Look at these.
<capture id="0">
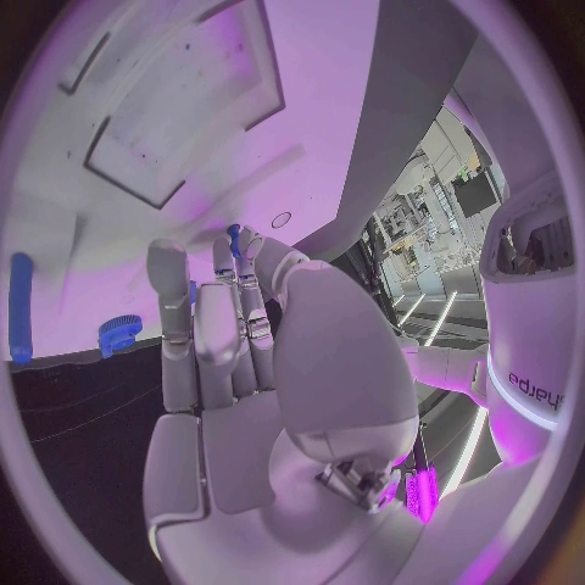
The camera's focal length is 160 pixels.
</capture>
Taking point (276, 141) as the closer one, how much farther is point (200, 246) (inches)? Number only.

1.8

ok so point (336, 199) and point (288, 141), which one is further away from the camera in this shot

point (336, 199)

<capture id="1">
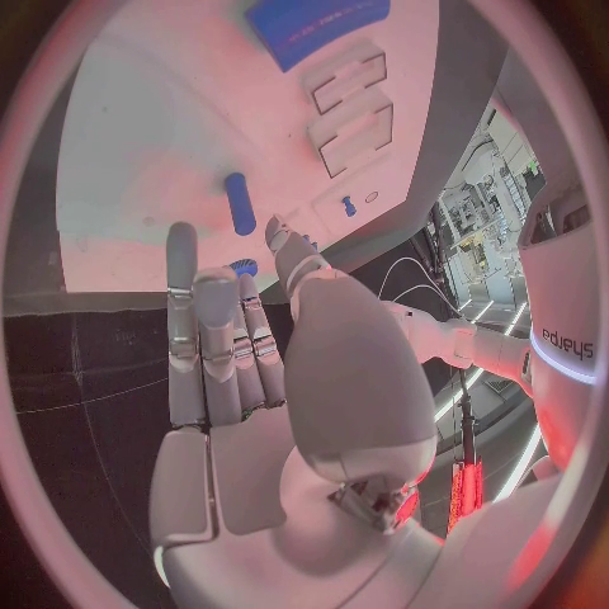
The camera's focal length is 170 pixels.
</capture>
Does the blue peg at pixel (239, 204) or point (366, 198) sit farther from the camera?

point (366, 198)

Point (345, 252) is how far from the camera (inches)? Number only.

18.0

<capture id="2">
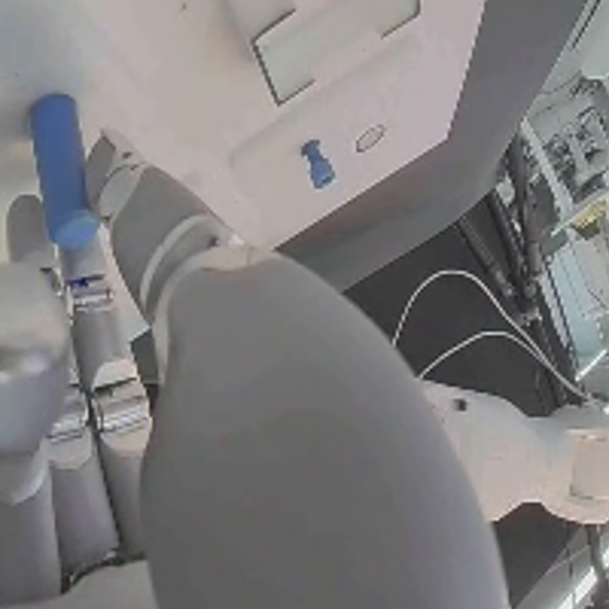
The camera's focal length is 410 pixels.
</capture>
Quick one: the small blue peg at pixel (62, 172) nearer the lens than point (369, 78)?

yes

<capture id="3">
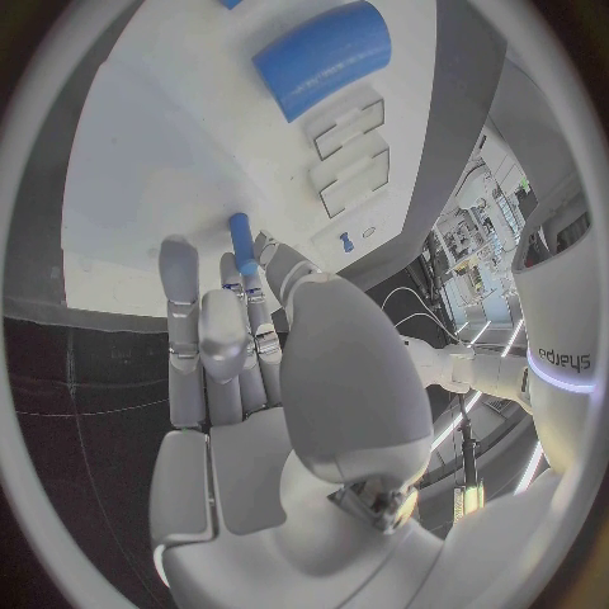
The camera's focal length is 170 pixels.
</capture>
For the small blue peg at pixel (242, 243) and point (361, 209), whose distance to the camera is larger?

point (361, 209)

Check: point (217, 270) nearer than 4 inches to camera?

no

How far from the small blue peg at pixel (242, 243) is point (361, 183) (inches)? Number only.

4.4

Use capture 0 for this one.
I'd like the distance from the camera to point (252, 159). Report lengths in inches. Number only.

3.4

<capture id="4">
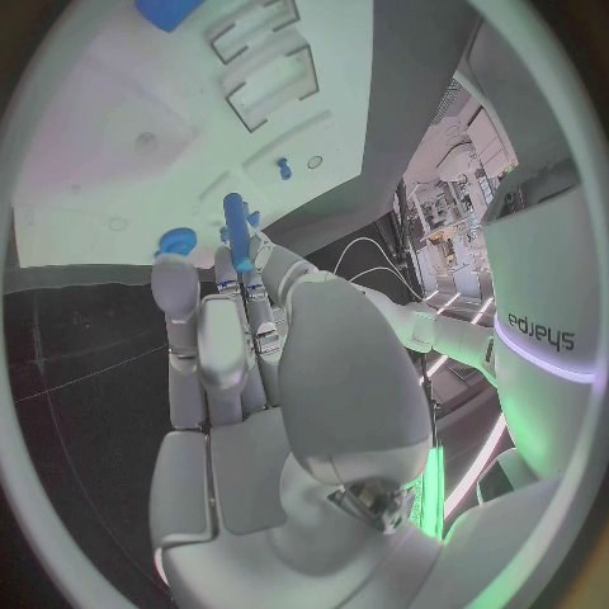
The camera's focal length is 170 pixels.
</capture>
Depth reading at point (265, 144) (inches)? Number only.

6.1

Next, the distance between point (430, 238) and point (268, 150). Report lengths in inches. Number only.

128.1

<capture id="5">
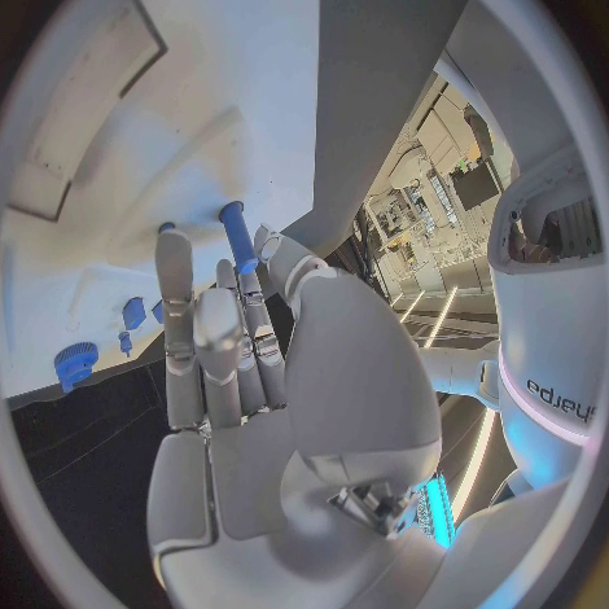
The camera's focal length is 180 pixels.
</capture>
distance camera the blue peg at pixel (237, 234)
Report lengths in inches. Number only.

4.5

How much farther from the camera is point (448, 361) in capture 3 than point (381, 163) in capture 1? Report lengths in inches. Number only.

7.2

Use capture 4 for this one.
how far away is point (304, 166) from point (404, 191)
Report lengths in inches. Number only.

22.6

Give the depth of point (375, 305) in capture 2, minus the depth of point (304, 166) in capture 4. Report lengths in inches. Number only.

22.9

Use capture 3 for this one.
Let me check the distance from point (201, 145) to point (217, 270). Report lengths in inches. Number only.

5.1

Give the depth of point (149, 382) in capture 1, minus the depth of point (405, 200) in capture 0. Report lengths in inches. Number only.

-77.5

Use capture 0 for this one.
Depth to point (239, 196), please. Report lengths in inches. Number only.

4.2

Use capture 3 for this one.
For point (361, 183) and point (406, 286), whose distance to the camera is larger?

point (406, 286)

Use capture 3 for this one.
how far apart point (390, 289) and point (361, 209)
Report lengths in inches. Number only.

24.1

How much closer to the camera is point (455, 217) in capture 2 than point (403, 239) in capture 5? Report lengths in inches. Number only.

77.0

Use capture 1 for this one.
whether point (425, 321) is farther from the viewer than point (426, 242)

no

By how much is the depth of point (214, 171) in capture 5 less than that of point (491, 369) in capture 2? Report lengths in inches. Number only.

25.9

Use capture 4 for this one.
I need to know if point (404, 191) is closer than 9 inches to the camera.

no

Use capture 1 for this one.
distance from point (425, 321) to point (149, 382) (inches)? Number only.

39.1

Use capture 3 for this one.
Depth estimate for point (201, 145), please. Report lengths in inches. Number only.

3.1

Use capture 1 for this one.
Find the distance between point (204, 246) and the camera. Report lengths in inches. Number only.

7.4

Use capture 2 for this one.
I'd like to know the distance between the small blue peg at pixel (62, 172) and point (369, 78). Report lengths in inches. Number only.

6.5

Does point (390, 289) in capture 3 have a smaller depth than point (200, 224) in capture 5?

no

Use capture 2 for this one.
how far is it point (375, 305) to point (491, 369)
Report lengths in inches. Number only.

9.5

